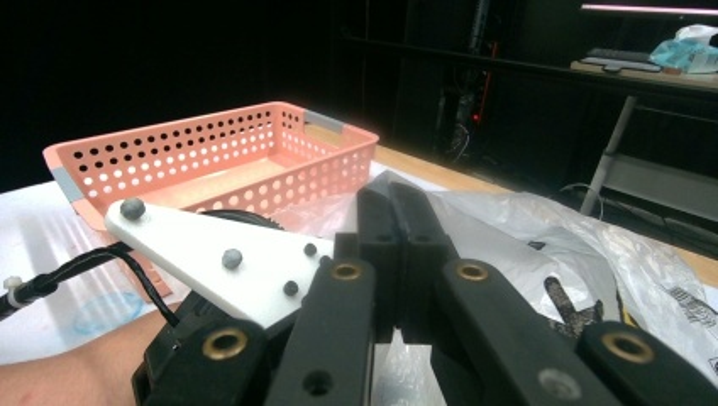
the point at (683, 146) z distance from camera (m) ... 1.35
the point at (273, 66) depth from viewpoint (m) ... 1.53
measured depth of the point at (547, 119) (m) ... 1.78
